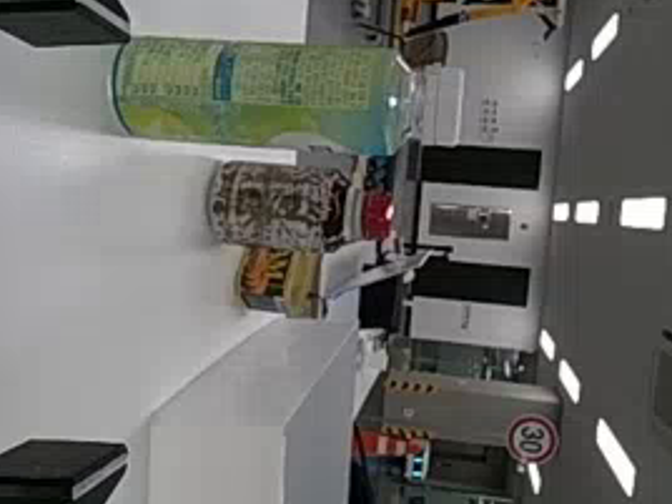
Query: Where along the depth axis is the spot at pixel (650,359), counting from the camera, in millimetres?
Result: 4239 millimetres
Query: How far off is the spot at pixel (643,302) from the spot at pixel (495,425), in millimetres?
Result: 3803 millimetres
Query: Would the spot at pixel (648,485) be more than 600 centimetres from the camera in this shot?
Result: no
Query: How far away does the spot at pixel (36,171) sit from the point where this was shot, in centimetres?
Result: 24.9 centimetres
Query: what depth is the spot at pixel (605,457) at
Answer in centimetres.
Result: 493.6 centimetres
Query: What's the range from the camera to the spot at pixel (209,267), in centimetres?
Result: 42.2 centimetres
